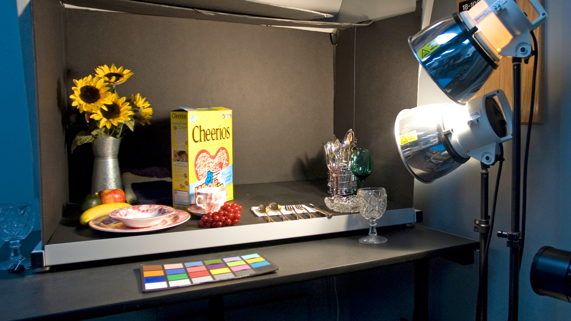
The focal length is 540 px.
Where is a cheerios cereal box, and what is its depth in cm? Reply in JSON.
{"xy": [200, 152], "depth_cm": 147.7}
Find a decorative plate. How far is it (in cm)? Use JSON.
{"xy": [122, 228], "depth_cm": 130.0}
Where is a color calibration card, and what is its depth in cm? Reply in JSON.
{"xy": [203, 271], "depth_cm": 119.9}
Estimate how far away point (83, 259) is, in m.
1.222
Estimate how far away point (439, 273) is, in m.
1.622
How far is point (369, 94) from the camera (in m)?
1.775
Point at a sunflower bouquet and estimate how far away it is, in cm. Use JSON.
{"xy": [107, 105], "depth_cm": 151.1}
